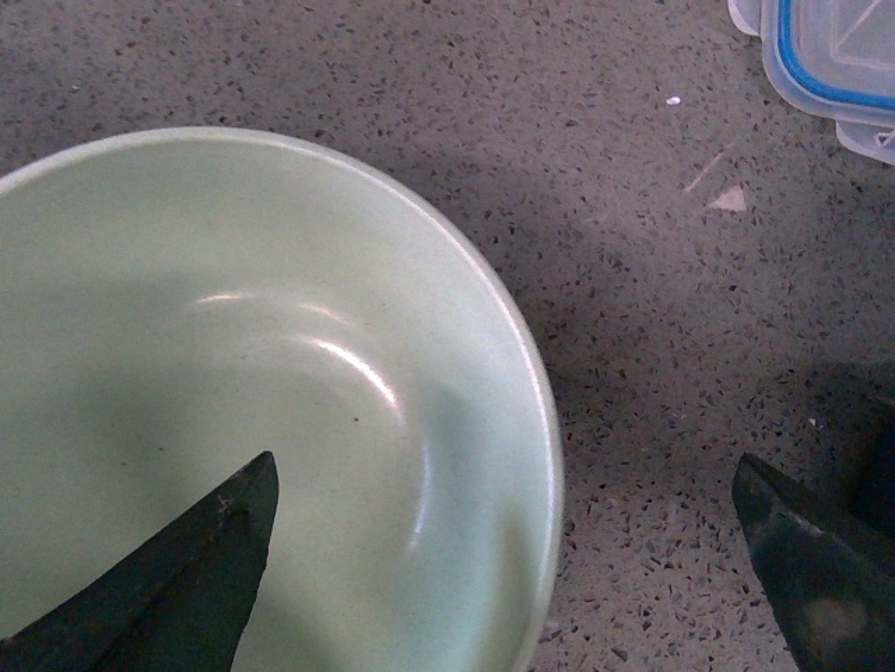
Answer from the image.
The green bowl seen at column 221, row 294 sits 8.6 centimetres from the gripper's fingertips.
